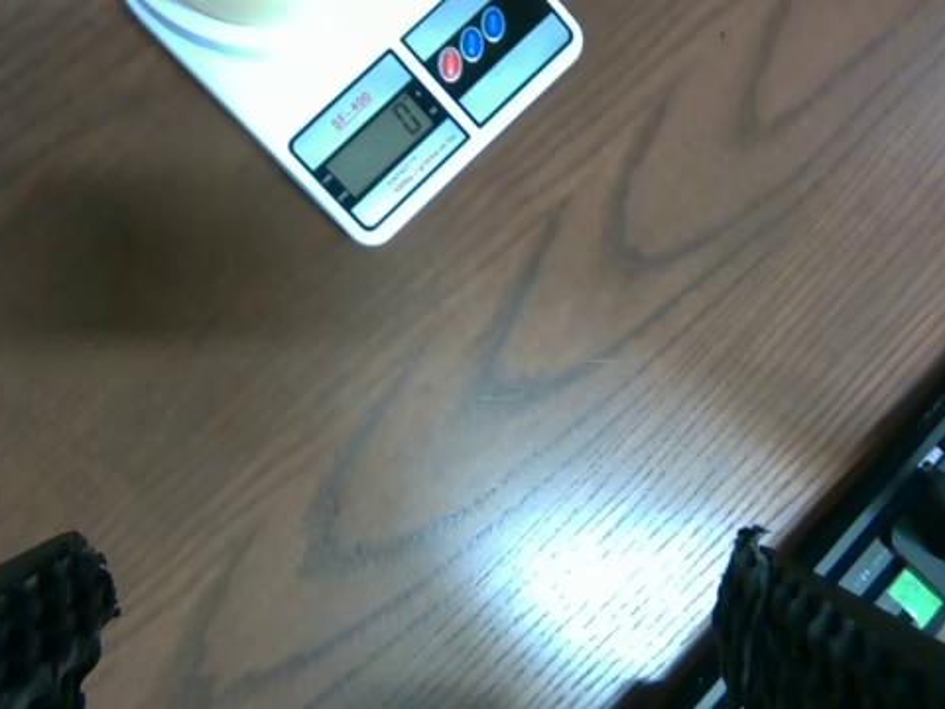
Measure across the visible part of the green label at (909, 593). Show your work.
Actual size: about 2.6 cm
Endpoints: (896, 581), (934, 616)
Size in pixels = sqrt((934 - 896)^2 + (616 - 581)^2) = 52 px
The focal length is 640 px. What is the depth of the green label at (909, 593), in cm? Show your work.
Distance from the camera = focal length * actual size / size in pixels = 640 * 2.6 / 52 = 32.0 cm
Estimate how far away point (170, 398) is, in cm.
30.3
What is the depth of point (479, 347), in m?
0.315
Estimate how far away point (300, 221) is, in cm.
31.1
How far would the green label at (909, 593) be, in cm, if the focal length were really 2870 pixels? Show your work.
Distance from the camera = focal length * actual size / size in pixels = 2870 * 2.6 / 52 = 143.5 cm
